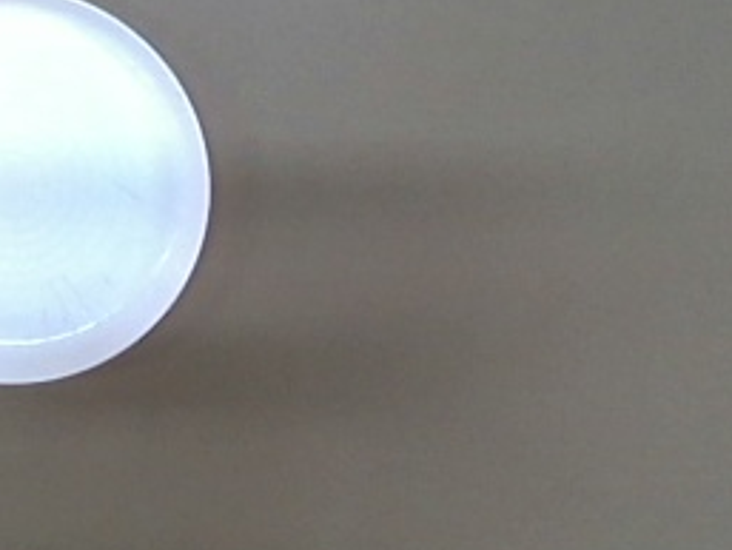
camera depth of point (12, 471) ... 21 in
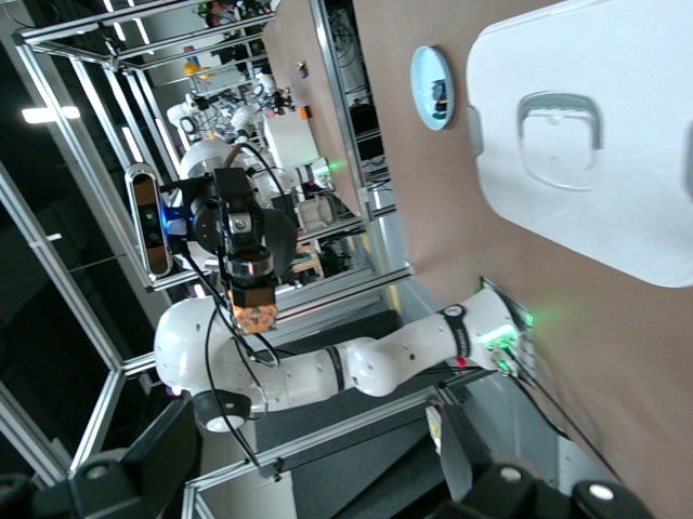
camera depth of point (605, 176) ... 14 in
